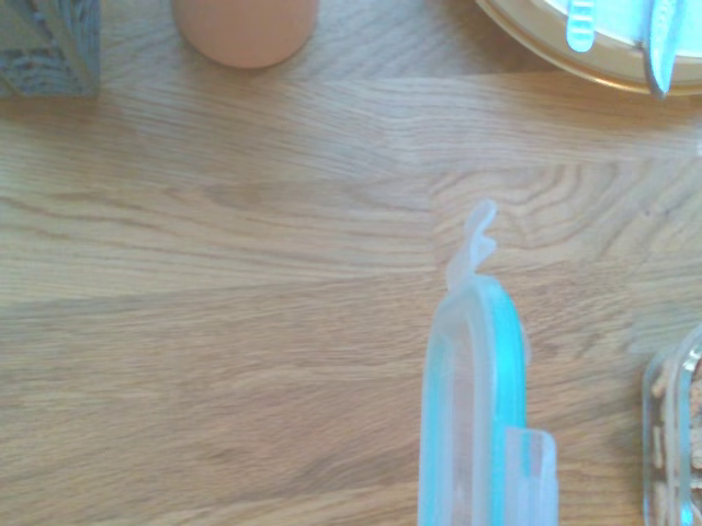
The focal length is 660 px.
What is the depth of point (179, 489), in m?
0.302
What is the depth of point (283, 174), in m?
0.327
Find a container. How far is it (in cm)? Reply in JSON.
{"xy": [242, 33], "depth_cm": 30.0}
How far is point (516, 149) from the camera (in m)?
0.345
